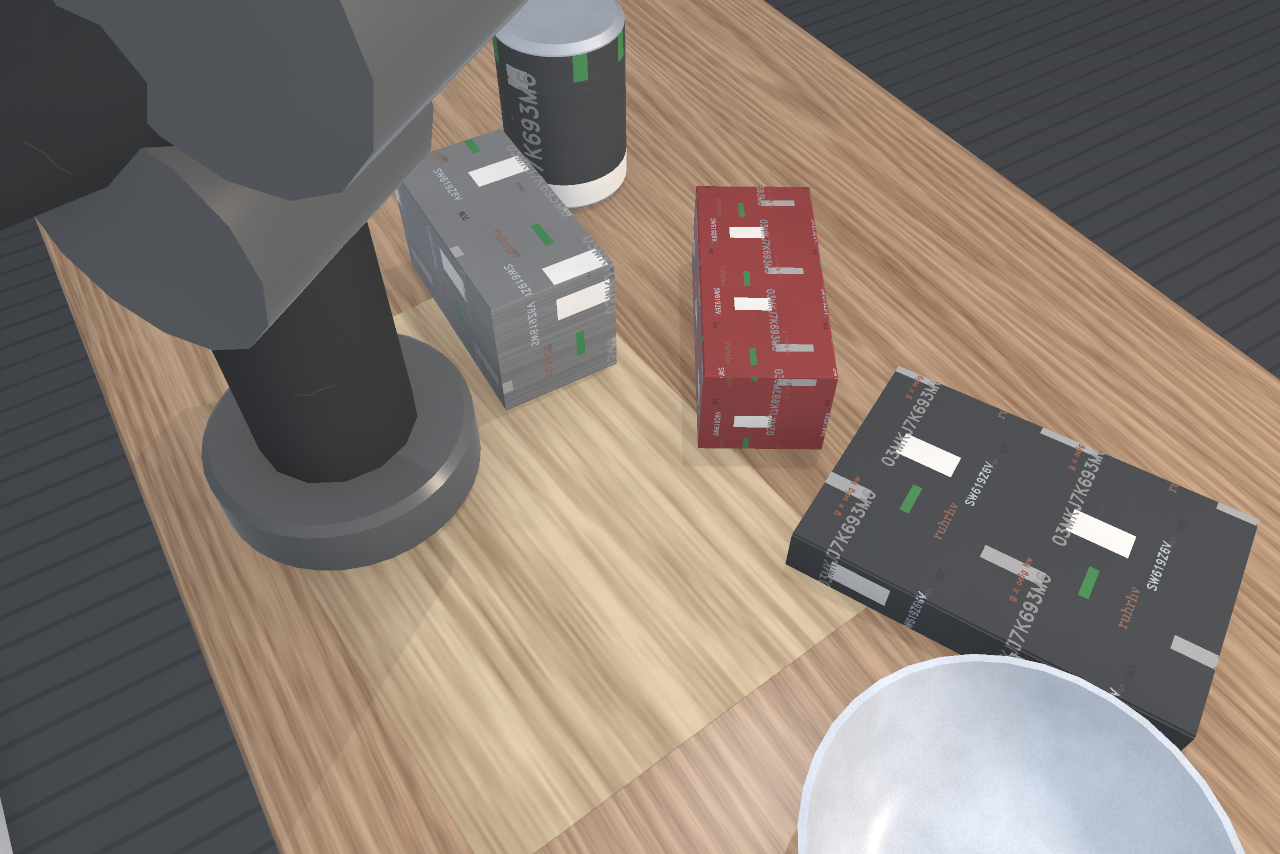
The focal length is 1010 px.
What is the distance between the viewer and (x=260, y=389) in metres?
0.399

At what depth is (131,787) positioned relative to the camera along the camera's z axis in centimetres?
117.3

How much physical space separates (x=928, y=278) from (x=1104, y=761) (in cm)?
29.3

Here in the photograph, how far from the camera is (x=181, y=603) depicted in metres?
1.323

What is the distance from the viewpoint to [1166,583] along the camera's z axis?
42.7 centimetres

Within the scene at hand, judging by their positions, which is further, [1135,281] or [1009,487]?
[1135,281]

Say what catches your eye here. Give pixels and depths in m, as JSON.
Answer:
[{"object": "box", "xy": [509, 267], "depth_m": 0.480}, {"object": "book", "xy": [1029, 549], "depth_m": 0.437}]

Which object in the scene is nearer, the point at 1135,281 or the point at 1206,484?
the point at 1206,484

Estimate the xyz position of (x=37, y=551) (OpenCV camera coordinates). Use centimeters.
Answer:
(-82.0, 17.0, 137.2)

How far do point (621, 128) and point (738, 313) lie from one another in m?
0.176

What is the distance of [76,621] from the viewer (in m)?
1.306

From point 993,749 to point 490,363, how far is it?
0.288 meters

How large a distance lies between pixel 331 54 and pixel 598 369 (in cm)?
31.2

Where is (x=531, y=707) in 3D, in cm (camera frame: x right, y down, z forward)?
(-4.5, 11.6, 41.8)

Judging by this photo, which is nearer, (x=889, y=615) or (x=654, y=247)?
(x=889, y=615)

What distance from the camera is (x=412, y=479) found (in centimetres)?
44.7

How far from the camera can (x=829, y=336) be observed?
475 mm

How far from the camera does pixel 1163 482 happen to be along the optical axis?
45.9 cm
